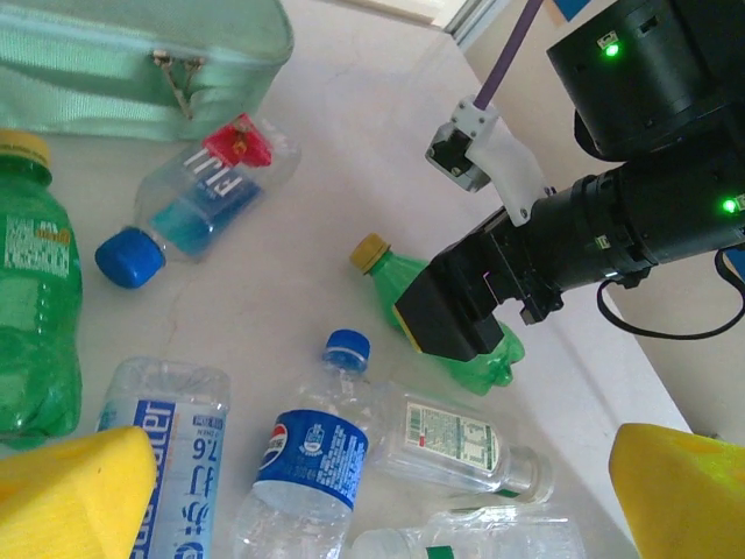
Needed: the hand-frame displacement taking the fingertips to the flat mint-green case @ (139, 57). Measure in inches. left 5.5, up 2.9, forward 8.8
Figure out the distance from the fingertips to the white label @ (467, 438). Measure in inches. 8.8
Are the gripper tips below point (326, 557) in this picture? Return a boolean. False
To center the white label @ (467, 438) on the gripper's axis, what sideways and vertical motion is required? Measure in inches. right 2.3, down 5.9
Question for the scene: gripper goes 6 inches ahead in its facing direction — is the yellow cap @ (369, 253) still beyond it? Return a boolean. True
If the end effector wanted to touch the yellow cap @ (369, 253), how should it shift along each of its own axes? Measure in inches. left 0.2, down 2.5, forward 10.1
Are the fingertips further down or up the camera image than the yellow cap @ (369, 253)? Down
